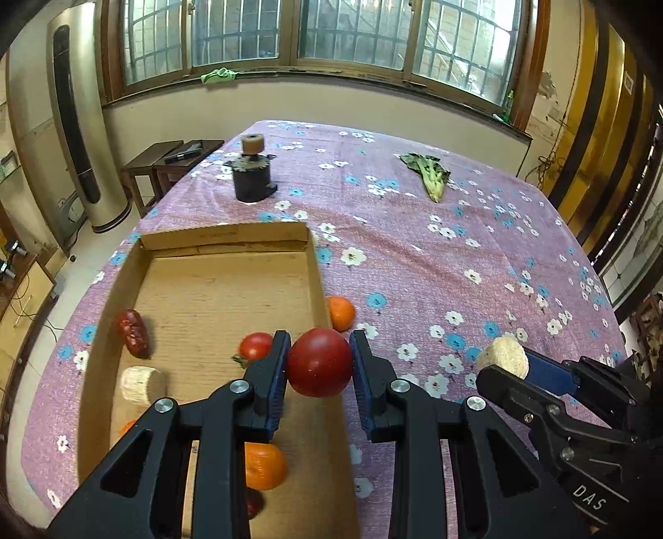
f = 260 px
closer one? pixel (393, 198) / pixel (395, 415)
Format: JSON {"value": "pixel (395, 415)"}
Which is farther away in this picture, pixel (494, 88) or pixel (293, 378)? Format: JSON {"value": "pixel (494, 88)"}
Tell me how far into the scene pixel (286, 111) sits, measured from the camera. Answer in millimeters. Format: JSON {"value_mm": 1140}
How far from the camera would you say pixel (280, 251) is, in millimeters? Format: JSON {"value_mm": 288}
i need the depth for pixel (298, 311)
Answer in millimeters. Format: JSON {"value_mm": 239}
